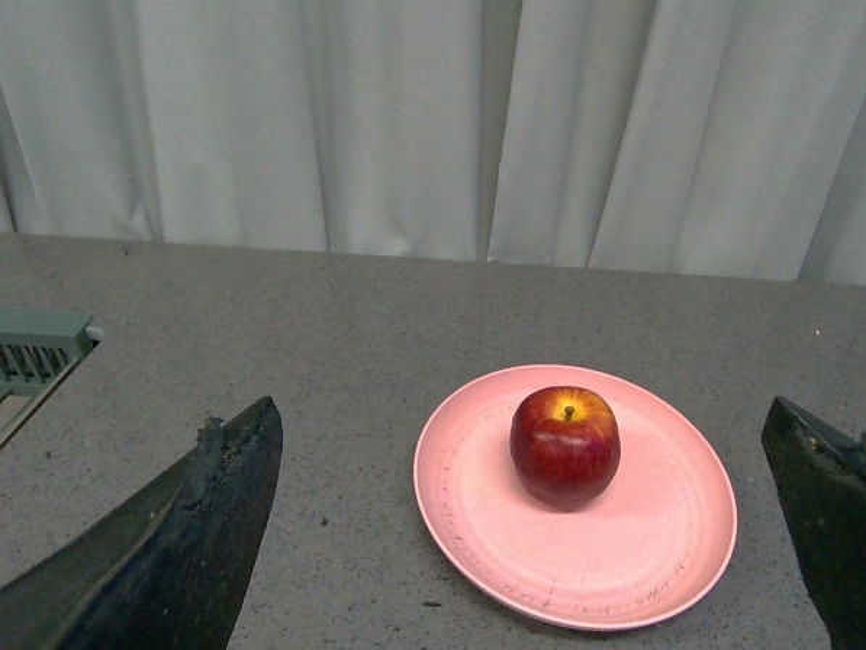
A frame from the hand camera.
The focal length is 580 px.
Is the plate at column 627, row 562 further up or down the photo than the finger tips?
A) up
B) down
B
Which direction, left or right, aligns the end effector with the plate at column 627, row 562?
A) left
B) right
B
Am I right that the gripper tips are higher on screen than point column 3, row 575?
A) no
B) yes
B
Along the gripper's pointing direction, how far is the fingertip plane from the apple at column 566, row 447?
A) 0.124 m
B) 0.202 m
B
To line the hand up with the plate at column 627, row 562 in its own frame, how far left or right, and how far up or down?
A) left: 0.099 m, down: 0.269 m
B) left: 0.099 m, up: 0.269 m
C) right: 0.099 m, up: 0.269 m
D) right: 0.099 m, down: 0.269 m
D
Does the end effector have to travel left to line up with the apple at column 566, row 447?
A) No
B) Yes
A
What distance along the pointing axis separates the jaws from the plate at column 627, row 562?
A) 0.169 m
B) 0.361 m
A
